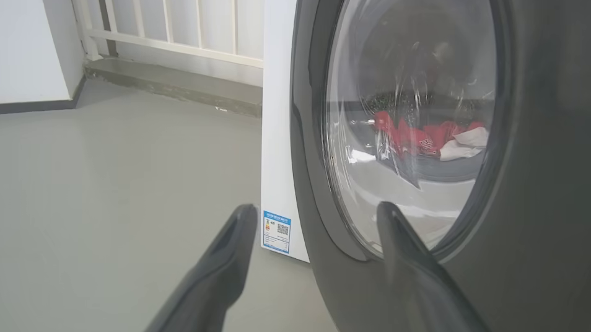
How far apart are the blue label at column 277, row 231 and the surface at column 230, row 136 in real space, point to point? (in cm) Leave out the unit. 60.5
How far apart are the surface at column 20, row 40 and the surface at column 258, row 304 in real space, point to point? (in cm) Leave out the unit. 128.7
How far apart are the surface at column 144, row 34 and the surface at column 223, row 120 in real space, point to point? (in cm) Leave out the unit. 45.7
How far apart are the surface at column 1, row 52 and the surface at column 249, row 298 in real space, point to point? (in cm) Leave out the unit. 131.7
